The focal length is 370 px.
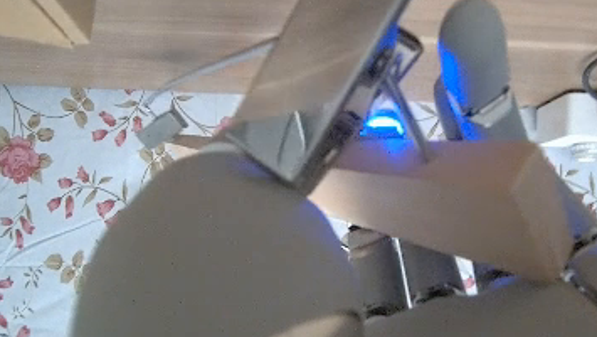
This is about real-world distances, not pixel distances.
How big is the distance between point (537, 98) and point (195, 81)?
1.290ft

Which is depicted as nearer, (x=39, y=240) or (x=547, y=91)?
(x=547, y=91)

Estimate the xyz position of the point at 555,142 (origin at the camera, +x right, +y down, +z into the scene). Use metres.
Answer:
(0.294, -0.028, 0.393)

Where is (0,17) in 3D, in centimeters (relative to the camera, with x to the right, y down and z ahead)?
(-10.4, -4.8, 15.5)

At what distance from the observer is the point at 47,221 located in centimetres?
53.7

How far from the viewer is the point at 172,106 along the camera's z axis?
50.0 cm

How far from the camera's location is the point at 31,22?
0.515ft

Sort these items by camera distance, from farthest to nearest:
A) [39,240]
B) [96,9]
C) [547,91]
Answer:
[39,240]
[547,91]
[96,9]

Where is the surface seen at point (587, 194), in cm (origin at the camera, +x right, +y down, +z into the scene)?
(35.8, 2.9, 41.6)

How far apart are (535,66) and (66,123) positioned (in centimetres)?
55.7

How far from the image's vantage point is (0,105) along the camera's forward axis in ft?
1.844

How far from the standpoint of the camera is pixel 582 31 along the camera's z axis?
0.826 ft

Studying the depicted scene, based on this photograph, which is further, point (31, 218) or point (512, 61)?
point (31, 218)

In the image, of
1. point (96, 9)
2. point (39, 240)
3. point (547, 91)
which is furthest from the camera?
point (39, 240)

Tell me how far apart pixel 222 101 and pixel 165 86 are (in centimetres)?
6.6

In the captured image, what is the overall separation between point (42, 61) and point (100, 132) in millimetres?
115

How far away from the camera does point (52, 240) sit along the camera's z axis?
534 millimetres

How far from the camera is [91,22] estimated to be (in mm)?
170

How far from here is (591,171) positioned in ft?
1.368

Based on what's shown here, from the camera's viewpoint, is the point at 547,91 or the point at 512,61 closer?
the point at 512,61

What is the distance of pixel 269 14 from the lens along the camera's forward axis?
0.920 feet

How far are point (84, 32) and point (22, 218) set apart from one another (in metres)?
0.481

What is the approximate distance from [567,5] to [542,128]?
230mm
